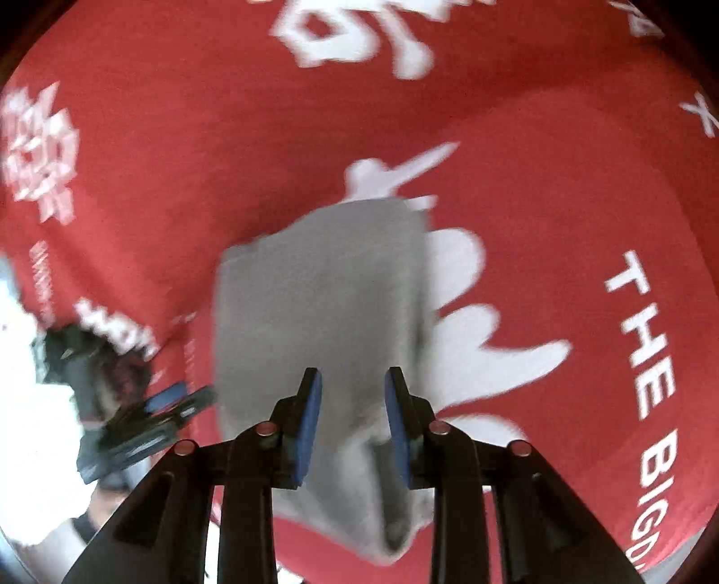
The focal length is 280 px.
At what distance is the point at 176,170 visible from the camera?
224 mm

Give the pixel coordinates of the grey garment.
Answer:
(324, 292)

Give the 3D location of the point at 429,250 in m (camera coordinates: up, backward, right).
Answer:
(0.047, -0.214, 0.059)

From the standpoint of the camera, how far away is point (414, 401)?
0.098 m

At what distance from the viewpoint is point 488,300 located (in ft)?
0.589

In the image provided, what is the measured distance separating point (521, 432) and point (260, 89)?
32.6 centimetres

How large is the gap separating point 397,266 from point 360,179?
0.150 meters

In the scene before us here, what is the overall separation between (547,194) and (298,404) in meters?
0.215

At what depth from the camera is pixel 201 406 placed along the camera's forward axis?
223mm

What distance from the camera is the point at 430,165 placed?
0.763 feet

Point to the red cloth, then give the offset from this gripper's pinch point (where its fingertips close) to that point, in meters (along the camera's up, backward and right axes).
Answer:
[562,180], offset (0.135, -0.024, 0.158)

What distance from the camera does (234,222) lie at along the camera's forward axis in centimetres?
31.7

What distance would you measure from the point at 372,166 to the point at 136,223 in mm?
307

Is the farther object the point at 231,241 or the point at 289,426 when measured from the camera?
the point at 231,241

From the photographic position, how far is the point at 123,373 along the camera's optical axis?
64.2 cm

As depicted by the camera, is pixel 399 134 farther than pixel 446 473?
Yes

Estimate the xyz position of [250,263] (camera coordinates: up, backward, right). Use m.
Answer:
(0.051, -0.293, -0.116)

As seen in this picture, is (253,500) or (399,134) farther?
(399,134)

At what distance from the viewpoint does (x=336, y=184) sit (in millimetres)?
292
